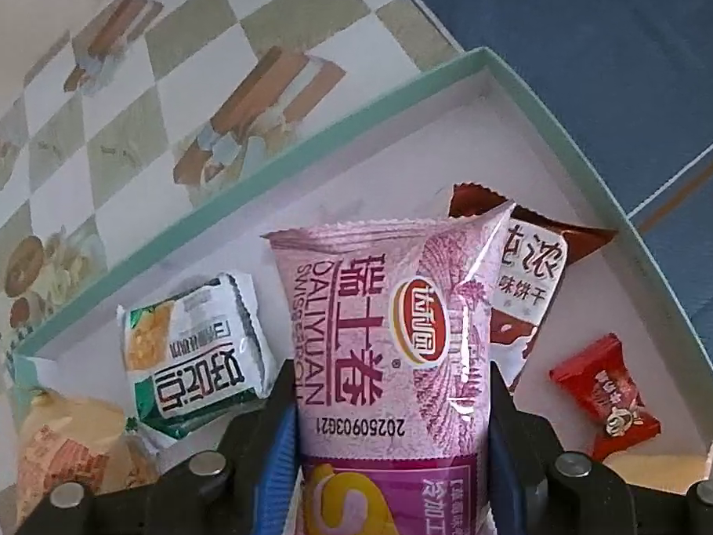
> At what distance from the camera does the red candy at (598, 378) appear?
~0.154 m
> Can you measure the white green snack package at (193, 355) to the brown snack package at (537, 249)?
~0.136 m
